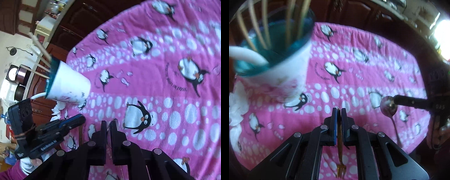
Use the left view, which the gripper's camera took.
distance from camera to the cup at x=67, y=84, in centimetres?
The cup at x=67, y=84 sits about 23.5 centimetres away.
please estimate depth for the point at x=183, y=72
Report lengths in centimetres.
That's 11.7 centimetres.
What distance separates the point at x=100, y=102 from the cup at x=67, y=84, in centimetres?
It's about 9.6 centimetres.
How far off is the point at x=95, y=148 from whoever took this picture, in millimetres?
It's 74 millimetres away.
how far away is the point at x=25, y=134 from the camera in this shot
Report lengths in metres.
Somewhere near 0.115 metres.
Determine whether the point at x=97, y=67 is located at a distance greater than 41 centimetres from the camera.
no
